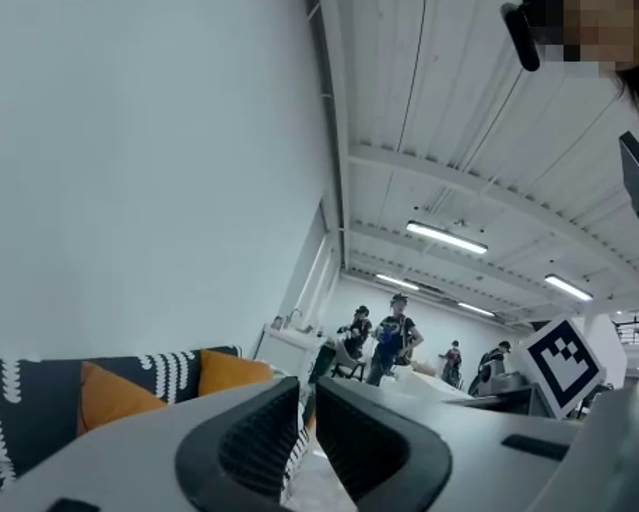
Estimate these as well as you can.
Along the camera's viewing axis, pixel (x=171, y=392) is 0.64 meters out.
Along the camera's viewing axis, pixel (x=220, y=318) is 1.08 meters out.
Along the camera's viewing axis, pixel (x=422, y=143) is 1.90 meters out.
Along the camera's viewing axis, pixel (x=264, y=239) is 1.38 meters out.
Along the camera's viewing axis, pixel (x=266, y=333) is 1.73 meters out.
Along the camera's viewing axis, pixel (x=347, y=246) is 4.76 meters out.
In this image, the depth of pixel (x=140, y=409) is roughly 0.37 meters.
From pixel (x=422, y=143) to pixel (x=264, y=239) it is 1.81 meters.
